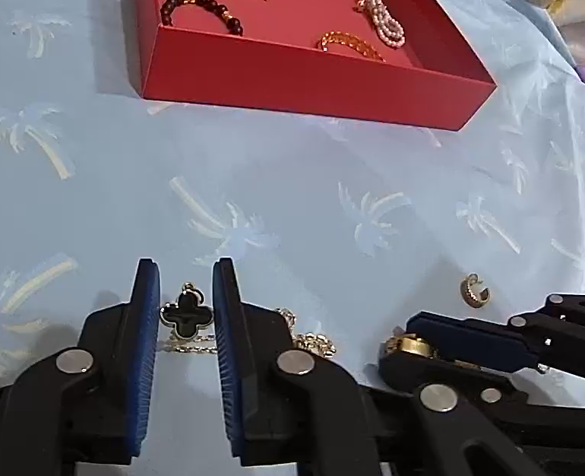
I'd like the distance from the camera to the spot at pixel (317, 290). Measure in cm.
About 20.3 cm.
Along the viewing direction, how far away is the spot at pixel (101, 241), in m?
About 0.172 m.
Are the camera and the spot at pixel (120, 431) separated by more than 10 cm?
No.
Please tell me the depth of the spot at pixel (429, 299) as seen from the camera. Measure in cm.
About 22.6 cm.
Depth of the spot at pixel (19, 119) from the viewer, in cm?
About 18.7 cm.
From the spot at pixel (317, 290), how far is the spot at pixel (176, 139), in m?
About 0.100 m.
